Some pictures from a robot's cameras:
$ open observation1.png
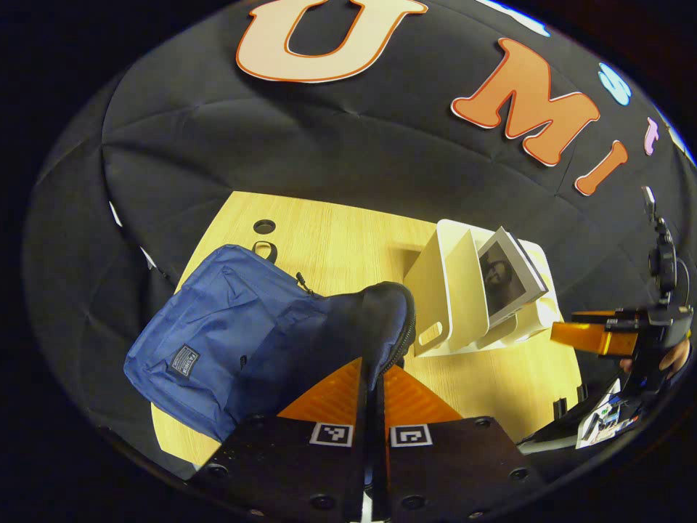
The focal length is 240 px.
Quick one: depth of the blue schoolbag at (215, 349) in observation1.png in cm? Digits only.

25.9

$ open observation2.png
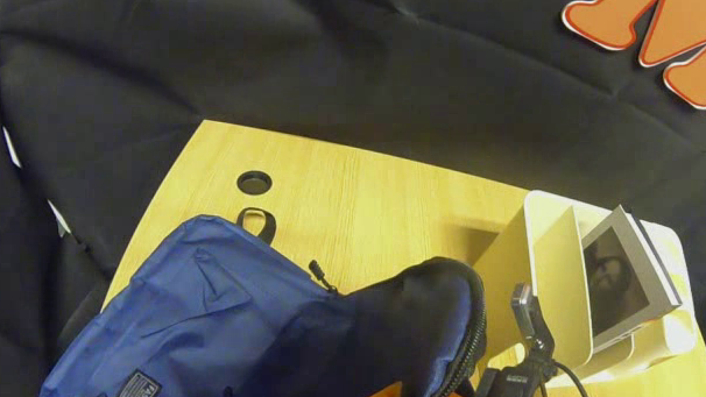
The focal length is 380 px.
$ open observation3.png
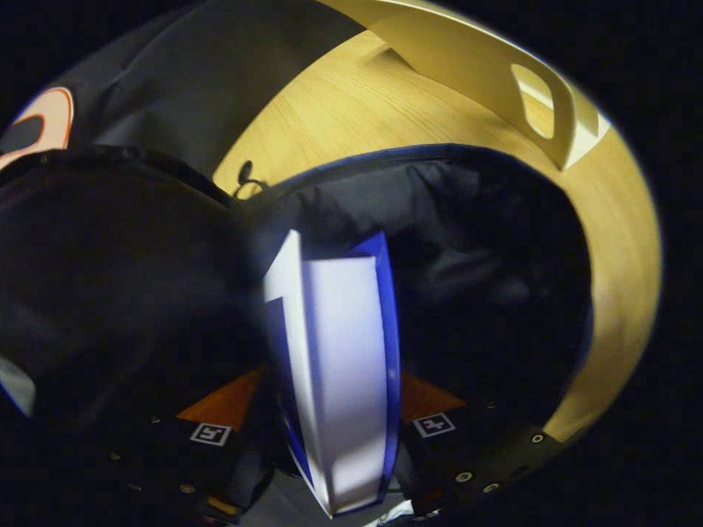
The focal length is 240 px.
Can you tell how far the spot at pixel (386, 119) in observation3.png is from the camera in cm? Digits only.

21.6

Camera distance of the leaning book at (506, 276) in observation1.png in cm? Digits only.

34.8

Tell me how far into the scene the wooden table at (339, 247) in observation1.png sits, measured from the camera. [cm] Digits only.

56.4

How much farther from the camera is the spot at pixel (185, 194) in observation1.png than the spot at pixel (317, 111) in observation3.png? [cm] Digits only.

24.6

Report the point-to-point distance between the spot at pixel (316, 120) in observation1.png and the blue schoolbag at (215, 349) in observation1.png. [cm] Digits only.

49.4

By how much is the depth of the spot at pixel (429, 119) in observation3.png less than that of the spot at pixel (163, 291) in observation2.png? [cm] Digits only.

13.1

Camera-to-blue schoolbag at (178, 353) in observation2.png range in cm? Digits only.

28.7

